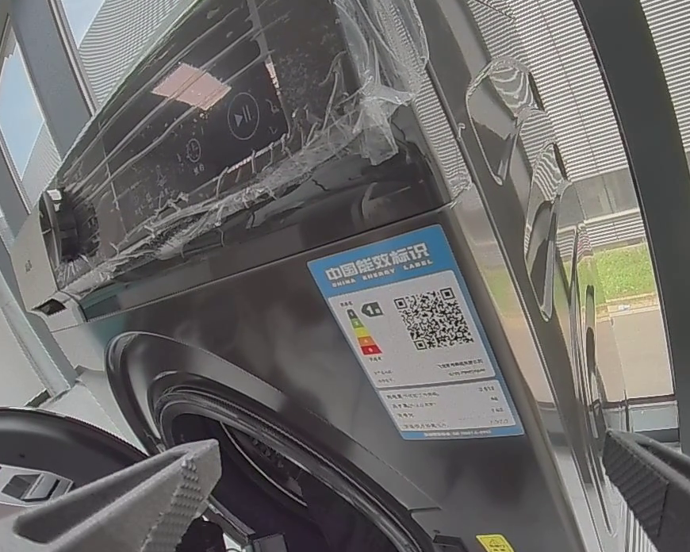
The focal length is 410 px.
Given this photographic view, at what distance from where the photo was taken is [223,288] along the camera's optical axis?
227mm

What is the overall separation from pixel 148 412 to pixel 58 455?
0.479ft

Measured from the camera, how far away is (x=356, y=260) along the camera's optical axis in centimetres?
17.2

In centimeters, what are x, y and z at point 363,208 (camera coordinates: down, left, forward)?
(-2.5, -0.7, 15.6)

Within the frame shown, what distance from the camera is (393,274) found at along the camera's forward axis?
0.547ft

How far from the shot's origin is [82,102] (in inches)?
49.76

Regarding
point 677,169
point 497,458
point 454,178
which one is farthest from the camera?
point 677,169

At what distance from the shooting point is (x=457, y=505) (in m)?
0.232

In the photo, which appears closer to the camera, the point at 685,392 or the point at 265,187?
the point at 265,187

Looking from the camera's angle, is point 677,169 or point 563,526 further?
point 677,169

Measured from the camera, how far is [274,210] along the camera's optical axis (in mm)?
177

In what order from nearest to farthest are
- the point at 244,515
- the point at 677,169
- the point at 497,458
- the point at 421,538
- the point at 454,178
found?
the point at 454,178 < the point at 497,458 < the point at 421,538 < the point at 677,169 < the point at 244,515

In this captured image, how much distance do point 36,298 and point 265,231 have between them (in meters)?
0.424

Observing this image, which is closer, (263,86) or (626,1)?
(263,86)

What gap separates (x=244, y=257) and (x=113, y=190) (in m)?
0.110

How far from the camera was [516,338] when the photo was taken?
0.166 metres

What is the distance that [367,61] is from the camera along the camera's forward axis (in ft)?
0.412

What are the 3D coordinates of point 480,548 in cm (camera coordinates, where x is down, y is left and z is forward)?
(19.4, -8.8, 25.3)

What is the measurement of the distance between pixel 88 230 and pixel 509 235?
28.2 centimetres

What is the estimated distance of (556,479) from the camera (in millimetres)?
188

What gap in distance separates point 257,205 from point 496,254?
10.5 cm

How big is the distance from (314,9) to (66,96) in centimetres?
154.9

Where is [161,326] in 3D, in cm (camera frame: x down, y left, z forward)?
(3.8, 13.5, 29.7)
